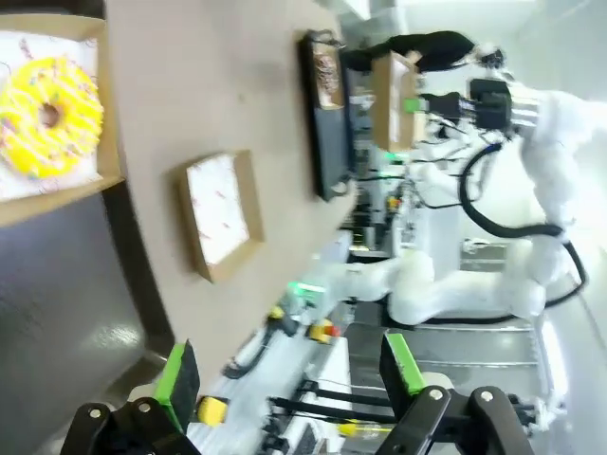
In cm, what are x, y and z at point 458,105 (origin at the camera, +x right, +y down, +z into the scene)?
(26.0, -20.8, 48.8)

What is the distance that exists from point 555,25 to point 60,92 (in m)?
4.131

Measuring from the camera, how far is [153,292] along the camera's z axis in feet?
1.031

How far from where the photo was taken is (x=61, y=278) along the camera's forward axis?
9.42 inches

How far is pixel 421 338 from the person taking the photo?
4171 millimetres

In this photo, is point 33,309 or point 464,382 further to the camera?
point 464,382

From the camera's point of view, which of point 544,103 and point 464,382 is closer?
point 544,103

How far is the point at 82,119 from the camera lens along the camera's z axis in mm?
213

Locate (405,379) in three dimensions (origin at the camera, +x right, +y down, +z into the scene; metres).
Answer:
(0.036, 0.049, 0.105)

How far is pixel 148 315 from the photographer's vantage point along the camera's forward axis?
0.323 meters

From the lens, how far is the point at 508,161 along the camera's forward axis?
3.750m

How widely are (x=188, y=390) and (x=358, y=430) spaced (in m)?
1.376

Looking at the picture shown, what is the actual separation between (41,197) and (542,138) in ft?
2.241

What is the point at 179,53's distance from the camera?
359 millimetres

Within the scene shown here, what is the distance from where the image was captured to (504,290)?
0.726 metres

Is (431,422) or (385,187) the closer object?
(431,422)

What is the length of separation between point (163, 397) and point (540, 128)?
2.061ft
